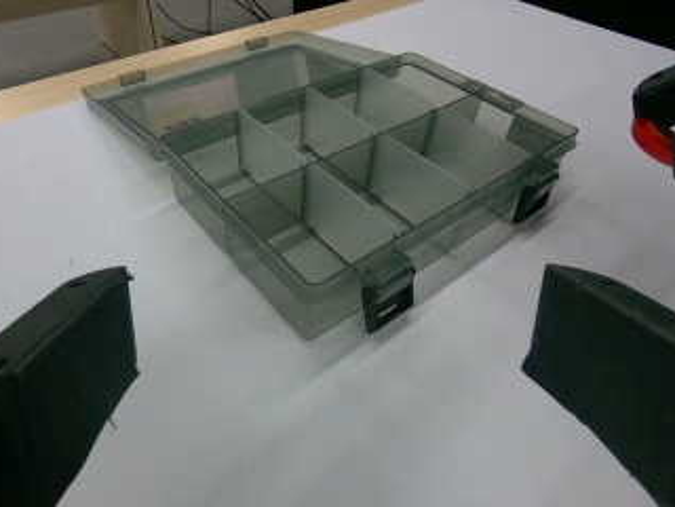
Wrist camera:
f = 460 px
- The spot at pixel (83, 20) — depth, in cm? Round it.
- 212 cm
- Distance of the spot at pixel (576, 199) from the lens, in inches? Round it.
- 12 in
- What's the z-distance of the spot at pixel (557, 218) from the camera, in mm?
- 282 mm
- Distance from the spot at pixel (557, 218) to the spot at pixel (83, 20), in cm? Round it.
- 255 cm
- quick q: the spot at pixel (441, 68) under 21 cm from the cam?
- no
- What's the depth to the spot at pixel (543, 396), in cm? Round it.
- 20 cm
